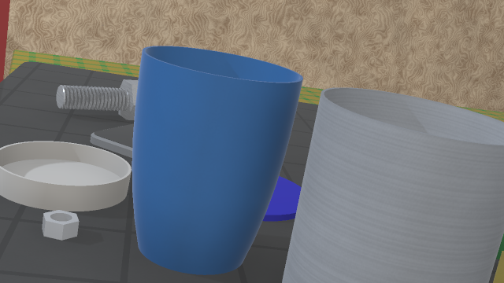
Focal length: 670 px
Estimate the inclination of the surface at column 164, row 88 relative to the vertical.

0 degrees

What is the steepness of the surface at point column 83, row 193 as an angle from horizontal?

89 degrees

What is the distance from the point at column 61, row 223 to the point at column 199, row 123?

93 mm

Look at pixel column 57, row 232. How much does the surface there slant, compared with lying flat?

90 degrees

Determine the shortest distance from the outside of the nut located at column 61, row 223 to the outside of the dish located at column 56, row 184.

18 mm

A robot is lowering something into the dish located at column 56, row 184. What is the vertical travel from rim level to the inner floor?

11 mm

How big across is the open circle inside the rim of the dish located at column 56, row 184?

75 mm

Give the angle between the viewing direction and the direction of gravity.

75 degrees

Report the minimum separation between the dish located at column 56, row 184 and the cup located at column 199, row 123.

30 mm

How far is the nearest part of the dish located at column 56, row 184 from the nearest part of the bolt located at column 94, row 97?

114 mm

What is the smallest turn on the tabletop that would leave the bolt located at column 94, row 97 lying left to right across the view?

33 degrees

